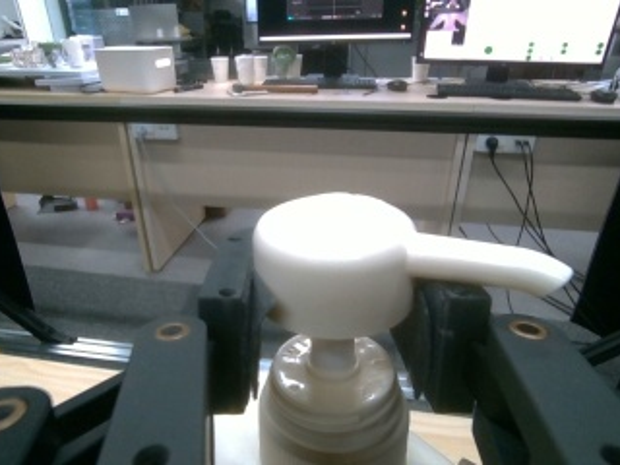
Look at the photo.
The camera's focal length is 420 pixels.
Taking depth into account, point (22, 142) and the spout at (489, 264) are 194.8 cm apart.
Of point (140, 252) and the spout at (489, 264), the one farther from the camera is point (140, 252).
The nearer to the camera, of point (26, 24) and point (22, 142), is point (22, 142).
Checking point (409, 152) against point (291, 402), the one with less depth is point (291, 402).
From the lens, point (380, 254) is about 7.7 cm away.
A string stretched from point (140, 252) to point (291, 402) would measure 198.1 cm.
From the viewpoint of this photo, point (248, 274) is 8.4 cm away.
